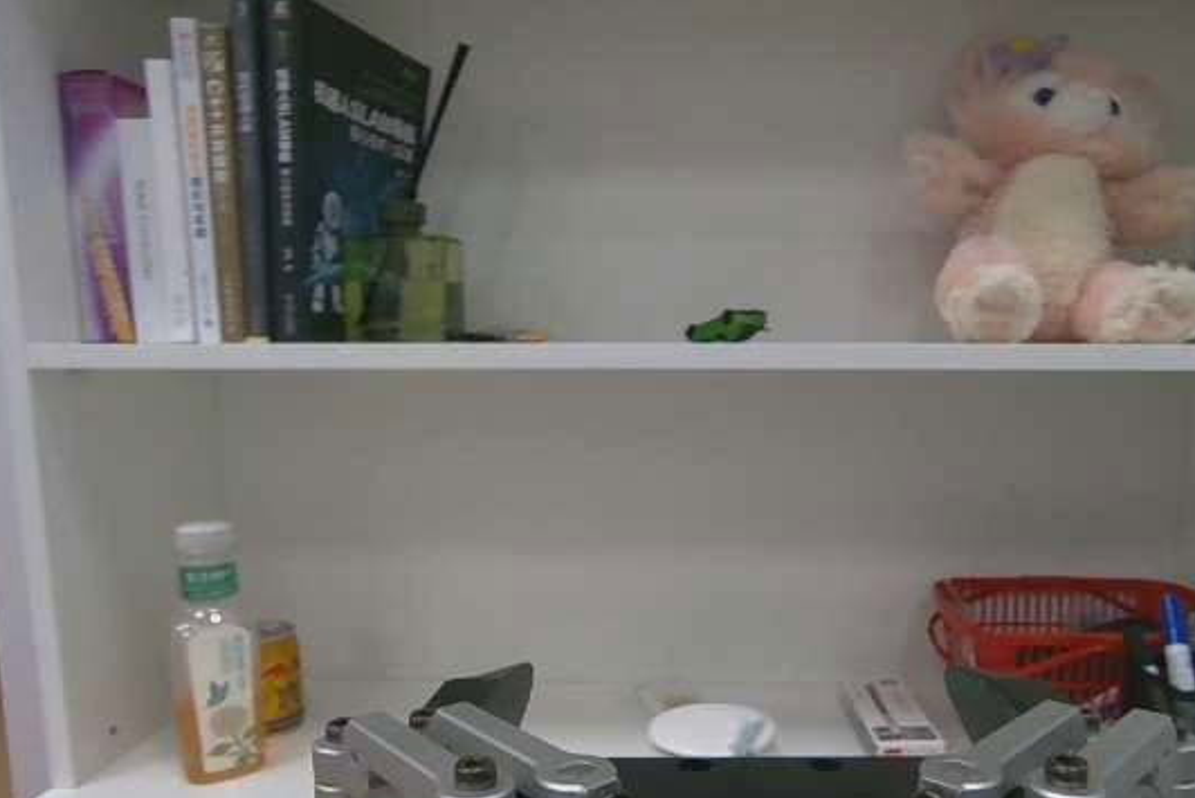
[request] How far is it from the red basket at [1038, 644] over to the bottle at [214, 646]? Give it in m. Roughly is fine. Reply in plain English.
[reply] Close to 0.66 meters.
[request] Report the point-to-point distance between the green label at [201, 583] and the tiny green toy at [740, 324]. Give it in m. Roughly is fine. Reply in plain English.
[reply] The distance is about 0.48 meters.
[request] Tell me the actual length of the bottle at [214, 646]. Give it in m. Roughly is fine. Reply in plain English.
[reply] That's around 0.21 meters.
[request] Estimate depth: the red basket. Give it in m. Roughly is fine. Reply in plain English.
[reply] Maybe 0.71 meters.
